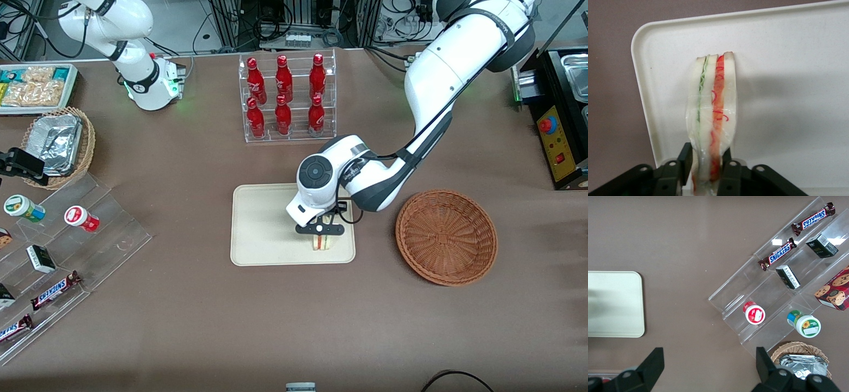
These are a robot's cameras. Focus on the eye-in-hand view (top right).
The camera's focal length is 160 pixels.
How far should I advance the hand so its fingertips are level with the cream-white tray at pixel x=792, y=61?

4.7 cm

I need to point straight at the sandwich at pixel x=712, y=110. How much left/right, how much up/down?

Right by 0.5 cm, up by 4.4 cm

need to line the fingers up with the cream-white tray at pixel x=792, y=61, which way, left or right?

Right

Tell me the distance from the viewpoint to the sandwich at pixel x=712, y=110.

15.0 cm

